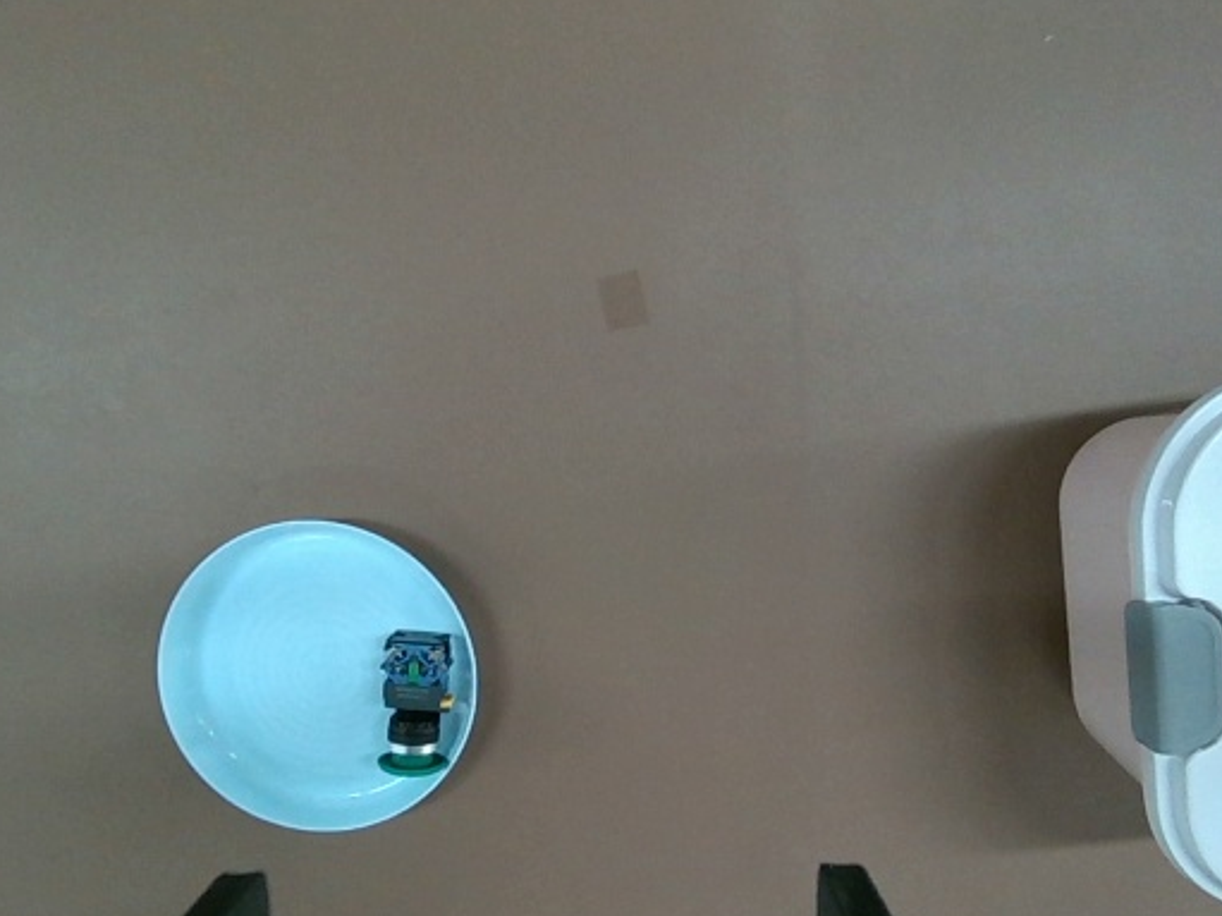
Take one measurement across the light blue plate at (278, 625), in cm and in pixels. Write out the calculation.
Real span: about 18.2 cm
Edges: (316, 522), (316, 828)
Span in the image = 828 - 522 = 306 px
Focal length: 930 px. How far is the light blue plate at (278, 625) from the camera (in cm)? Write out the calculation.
Distance = focal length * real span / span in the image = 930 * 18.2 / 306 = 55.3 cm
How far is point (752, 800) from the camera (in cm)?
55.6
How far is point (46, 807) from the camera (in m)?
0.567
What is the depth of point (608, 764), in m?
0.554
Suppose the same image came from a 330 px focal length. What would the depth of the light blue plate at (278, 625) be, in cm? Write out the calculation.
Distance = focal length * real span / span in the image = 330 * 18.2 / 306 = 19.6 cm
